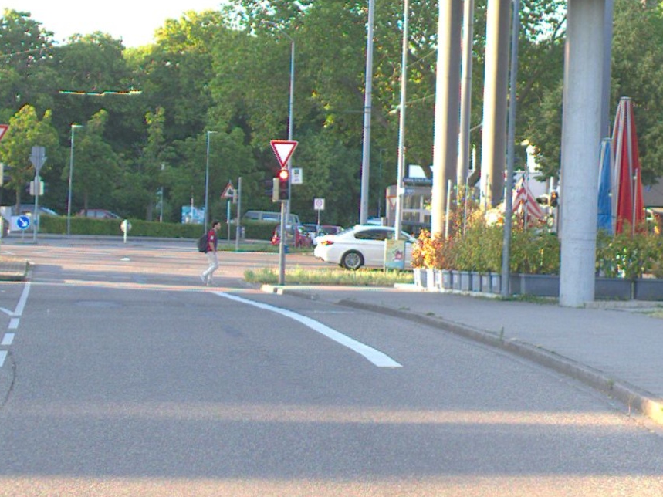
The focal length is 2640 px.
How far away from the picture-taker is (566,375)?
82.4ft

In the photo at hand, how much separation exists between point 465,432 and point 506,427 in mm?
630

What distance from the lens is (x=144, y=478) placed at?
1497 centimetres

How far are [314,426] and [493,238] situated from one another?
1523 inches

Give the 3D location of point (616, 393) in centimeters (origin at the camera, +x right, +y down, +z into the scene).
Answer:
(244, 123, 2264)

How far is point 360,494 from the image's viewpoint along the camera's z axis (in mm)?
14353

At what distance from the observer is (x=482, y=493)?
571 inches

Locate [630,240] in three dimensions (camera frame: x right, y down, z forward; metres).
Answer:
(5.75, -0.15, 50.89)

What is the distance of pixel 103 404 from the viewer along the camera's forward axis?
20.8m

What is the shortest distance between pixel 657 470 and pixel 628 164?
37188 millimetres

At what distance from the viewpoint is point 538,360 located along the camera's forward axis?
1097 inches

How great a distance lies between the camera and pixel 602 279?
45.7m

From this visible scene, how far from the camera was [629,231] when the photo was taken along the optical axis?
5109 centimetres

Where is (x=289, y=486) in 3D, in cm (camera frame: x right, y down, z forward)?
(-23, 131, 1466)

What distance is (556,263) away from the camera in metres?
50.8
